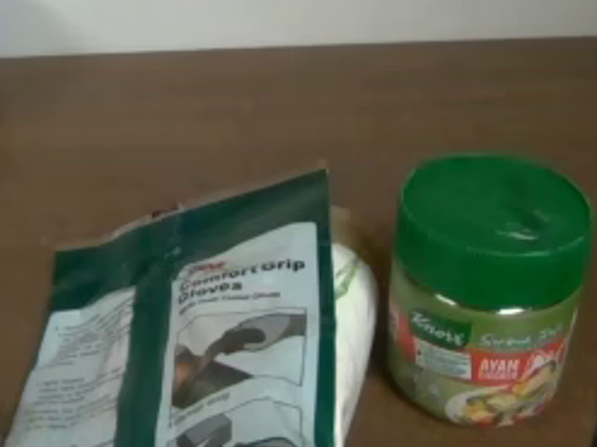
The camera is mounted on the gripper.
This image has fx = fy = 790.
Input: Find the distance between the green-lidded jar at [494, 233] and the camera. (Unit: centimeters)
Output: 26.4
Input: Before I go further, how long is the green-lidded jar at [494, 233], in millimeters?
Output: 100
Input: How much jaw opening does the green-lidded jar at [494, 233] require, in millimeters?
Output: 62
